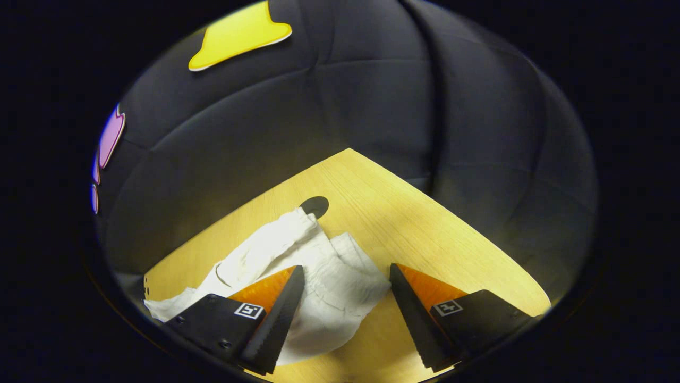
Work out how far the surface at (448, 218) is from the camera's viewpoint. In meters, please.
about 0.163 meters

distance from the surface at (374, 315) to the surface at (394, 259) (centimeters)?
about 6.6 centimeters

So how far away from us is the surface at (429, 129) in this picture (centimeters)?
about 34.2 centimeters

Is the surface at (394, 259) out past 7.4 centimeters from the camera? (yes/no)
yes

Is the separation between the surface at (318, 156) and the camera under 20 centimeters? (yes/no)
no

